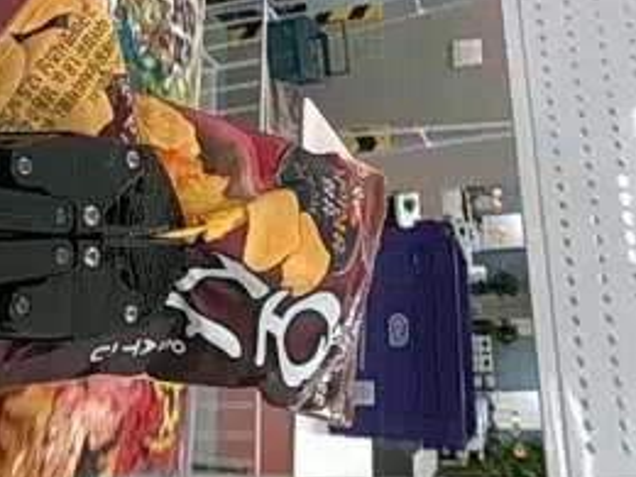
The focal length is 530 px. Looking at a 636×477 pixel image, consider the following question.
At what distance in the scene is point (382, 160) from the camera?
2582 mm

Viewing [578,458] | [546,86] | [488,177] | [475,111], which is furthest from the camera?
[488,177]

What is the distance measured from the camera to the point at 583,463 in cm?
39.0

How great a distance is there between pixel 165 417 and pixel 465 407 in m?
1.033

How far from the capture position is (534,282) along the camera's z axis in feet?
1.404

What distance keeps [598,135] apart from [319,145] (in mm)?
1041

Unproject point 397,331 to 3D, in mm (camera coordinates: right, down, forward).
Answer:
(194, 224, 1275)

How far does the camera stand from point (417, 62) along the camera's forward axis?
2364 millimetres

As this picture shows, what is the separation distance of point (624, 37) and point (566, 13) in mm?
57

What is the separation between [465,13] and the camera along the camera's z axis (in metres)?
2.315

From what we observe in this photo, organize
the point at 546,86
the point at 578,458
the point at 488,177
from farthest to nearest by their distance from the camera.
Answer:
the point at 488,177, the point at 546,86, the point at 578,458

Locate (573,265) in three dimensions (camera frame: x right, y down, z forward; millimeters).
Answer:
(211, 22, 422)

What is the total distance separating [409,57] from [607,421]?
2.222m

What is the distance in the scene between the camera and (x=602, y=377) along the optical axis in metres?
0.398

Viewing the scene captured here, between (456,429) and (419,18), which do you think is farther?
(419,18)

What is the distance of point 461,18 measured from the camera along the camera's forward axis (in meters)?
2.317

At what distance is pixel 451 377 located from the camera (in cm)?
118.8

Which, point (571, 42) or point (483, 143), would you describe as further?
point (483, 143)

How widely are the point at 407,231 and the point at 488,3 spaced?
150.0 centimetres

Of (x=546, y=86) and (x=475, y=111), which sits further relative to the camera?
(x=475, y=111)

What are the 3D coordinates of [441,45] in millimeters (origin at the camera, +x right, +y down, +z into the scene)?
(556, -868, 2331)

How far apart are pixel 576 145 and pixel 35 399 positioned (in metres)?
0.436

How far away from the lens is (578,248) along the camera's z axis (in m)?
0.423
